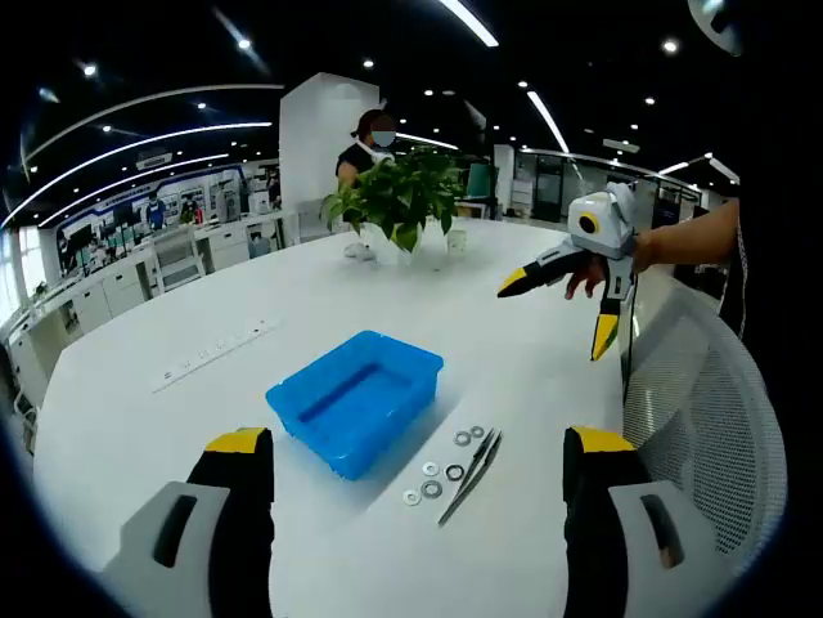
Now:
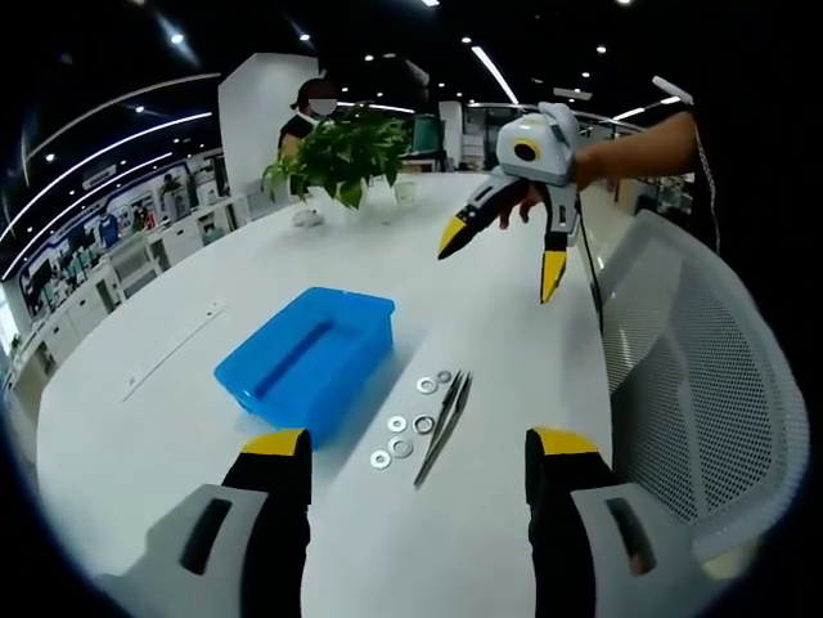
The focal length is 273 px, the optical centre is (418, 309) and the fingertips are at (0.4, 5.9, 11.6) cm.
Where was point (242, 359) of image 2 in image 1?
[293, 388]
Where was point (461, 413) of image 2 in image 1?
[488, 467]
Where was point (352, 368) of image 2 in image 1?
[398, 415]
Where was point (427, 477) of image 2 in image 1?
[451, 518]
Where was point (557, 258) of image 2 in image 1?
[610, 320]
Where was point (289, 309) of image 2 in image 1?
[343, 348]
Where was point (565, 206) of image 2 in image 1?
[621, 277]
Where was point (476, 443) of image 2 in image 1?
[499, 493]
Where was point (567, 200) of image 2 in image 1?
[623, 271]
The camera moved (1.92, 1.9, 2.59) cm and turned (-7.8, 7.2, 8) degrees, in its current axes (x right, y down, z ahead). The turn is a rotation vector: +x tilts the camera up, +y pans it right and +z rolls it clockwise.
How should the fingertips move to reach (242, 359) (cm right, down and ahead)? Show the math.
In image 1: (293, 388)
Lens distortion: too large to triangulate
Estimated depth ~ 22.9 cm
Right of the camera ~ -17.7 cm
Down from the camera ~ 5.1 cm
From the fingertips = (right, down, depth) - fingertips = (-17.7, 5.1, 22.9) - (0.4, 5.9, 11.6) = (-18.1, -0.8, 11.3) cm
If I closed now, would that point be between the fingertips? no
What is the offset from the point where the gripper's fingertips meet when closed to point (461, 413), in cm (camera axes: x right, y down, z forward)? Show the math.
In image 1: (488, 467)
Lens distortion: too large to triangulate
Estimated depth ~ 22.5 cm
Right of the camera ~ 3.8 cm
Down from the camera ~ 9.2 cm
From the fingertips = (right, down, depth) - fingertips = (3.8, 9.2, 22.5) - (0.4, 5.9, 11.6) = (3.4, 3.3, 10.9) cm
If I closed now, would that point be between the fingertips? no
